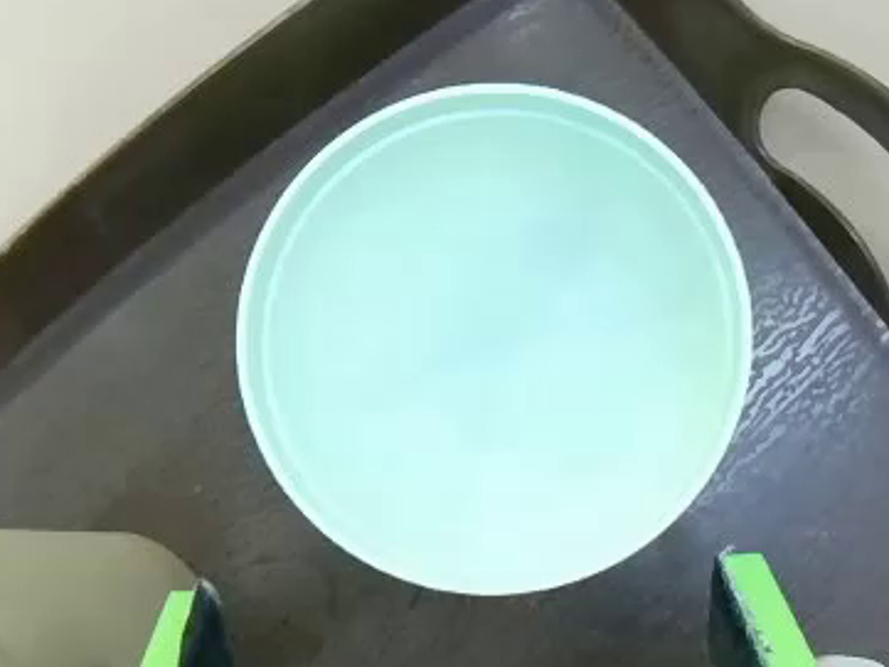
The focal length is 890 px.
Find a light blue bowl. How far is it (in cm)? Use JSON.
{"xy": [496, 308], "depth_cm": 23.4}
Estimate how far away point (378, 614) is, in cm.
23.6
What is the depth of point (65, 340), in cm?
25.4
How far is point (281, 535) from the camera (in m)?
0.241
